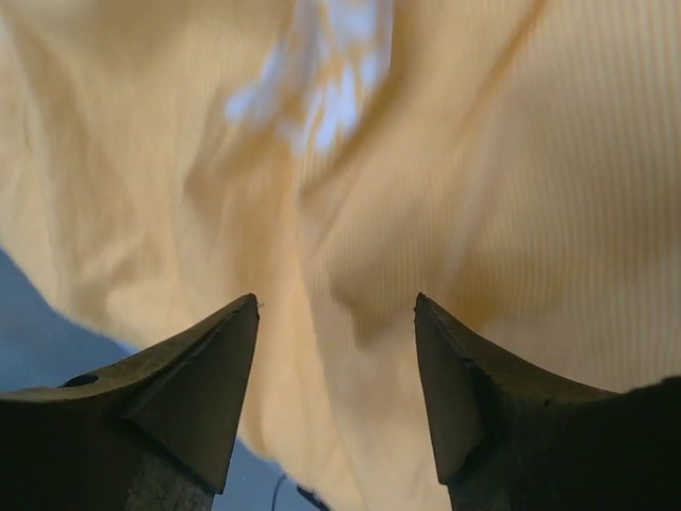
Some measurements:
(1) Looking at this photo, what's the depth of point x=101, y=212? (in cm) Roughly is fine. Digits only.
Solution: 22
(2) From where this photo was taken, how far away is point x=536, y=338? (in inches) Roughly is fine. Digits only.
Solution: 7
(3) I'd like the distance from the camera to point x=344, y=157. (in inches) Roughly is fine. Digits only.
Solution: 6
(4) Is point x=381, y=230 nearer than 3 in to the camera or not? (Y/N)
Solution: N
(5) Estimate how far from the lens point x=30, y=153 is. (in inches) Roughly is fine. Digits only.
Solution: 9
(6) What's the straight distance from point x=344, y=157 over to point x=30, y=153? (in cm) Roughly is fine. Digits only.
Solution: 18
